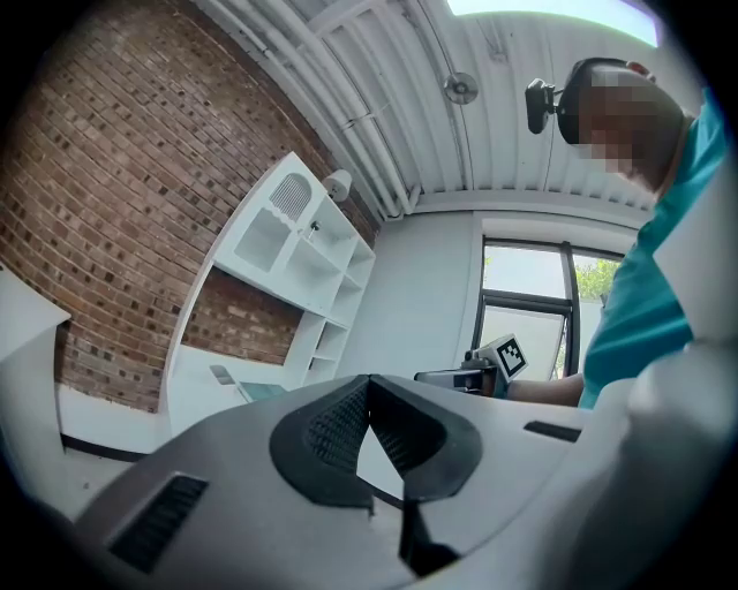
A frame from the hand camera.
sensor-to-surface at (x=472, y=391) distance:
0.227 metres
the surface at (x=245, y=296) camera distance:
0.899 metres
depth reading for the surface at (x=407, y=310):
1.495 metres
